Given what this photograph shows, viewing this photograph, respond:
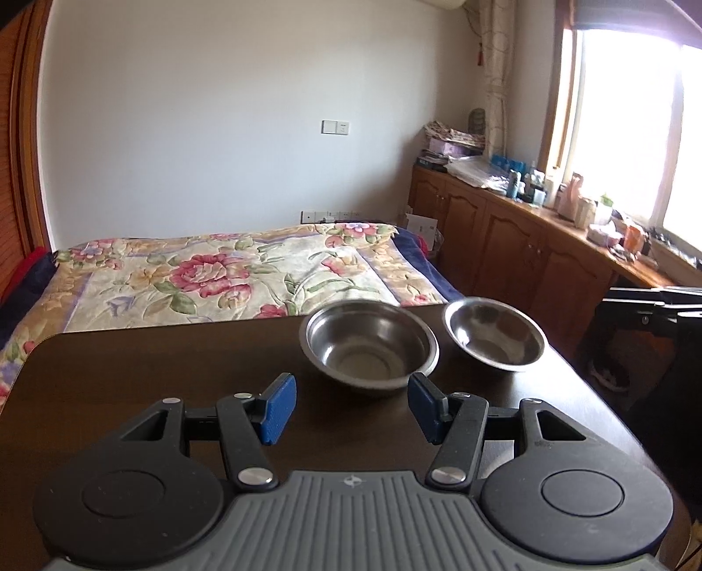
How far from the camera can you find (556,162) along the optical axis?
4.789ft

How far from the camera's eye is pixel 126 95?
1191 millimetres

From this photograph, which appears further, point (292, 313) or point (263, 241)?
point (263, 241)

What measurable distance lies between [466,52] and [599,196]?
1.388 metres

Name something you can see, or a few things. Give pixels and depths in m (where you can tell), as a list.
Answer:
- floral blanket (220, 277): 0.940 m
- black chair (664, 323)
- dark wooden table (132, 374): 0.267 m

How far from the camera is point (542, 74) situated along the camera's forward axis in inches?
50.26

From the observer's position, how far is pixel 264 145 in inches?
66.45

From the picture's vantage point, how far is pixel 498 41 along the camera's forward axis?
133.8 centimetres

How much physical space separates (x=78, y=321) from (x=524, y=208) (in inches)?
66.63

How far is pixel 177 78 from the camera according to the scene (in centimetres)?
127.2

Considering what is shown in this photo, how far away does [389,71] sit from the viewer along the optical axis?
164.0 cm

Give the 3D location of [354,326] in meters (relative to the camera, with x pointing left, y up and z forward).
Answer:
(0.001, -0.021, 0.345)

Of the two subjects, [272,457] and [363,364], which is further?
[363,364]

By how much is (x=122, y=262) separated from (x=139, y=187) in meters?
0.930

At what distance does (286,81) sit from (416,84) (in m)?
0.830

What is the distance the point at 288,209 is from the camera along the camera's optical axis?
195.3 centimetres

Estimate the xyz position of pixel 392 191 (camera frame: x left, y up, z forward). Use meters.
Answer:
(-0.253, 0.773, 2.107)

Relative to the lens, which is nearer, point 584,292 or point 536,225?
point 584,292
